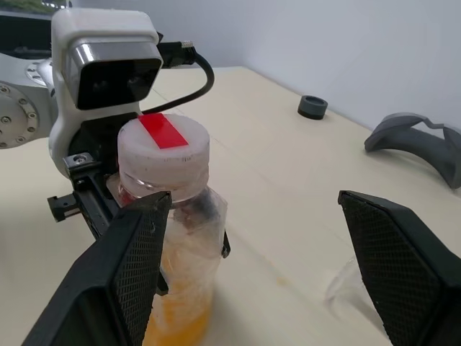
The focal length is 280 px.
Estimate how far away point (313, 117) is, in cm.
62.2
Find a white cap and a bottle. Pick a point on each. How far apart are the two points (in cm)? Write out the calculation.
White cap: at (151, 169), depth ≈ 11.5 cm
Bottle: at (163, 149), depth ≈ 11.7 cm
Difference in the image plane ≈ 1.0 cm
Depth difference = 11.7 - 11.5 = 0.2 cm
Distance = √(difference in the image plane² + depth difference²) = √(1.0² + 0.2²) = 1.0 cm
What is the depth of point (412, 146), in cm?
50.5
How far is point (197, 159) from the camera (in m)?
0.122
